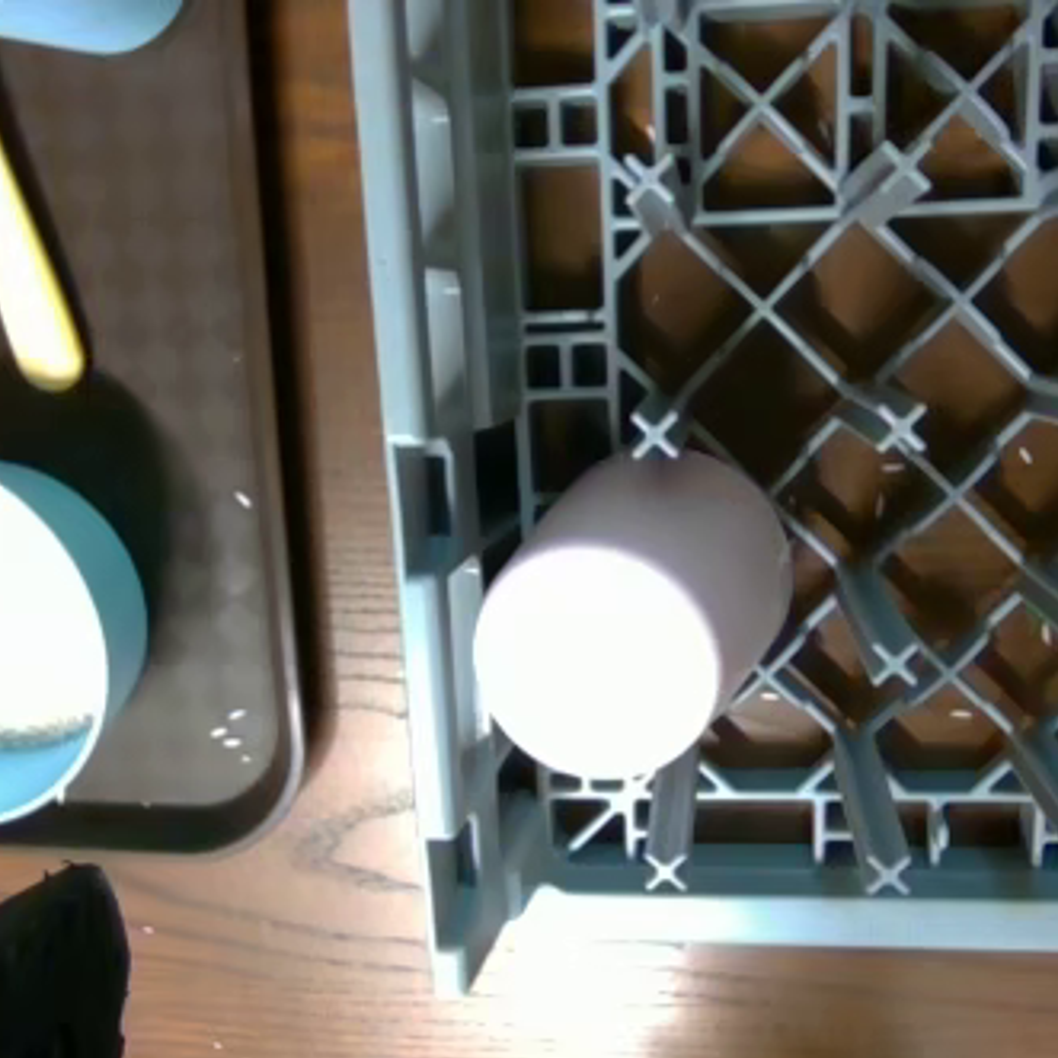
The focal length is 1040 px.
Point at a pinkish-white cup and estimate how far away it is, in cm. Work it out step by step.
Location: (618, 624)
Edge pixels: (532, 534), (737, 693)
Size in the image = √((737 - 532)² + (693 - 534)²) = 259 px
Physical size ≈ 5.8 cm
Distance = focal length × physical size / size in the image = 1040 × 5.8 / 259 = 23.3 cm
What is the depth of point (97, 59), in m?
0.31
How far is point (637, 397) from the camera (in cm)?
30.8
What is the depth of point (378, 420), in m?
0.33
